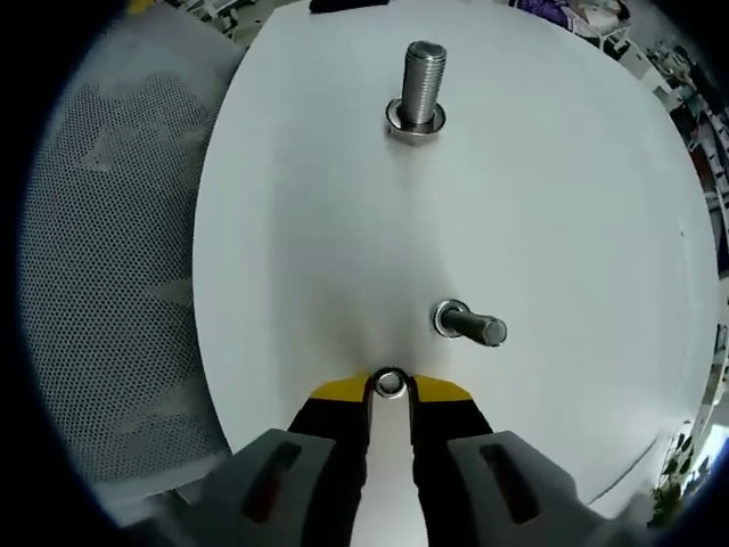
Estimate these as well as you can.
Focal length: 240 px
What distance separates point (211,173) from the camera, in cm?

13.8 cm

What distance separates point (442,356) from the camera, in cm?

12.3 cm

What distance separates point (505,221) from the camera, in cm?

13.0 cm

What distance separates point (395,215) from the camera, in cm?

13.1 cm

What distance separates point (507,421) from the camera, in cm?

11.7 cm

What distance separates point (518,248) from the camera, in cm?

12.8 cm

